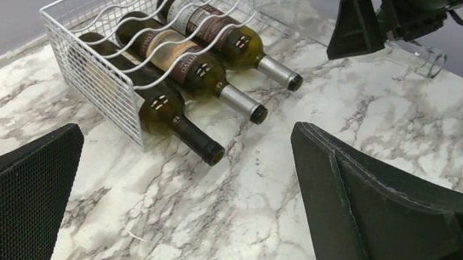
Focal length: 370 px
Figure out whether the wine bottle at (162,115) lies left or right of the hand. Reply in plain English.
The answer is left.

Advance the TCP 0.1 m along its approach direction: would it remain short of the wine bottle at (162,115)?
Yes

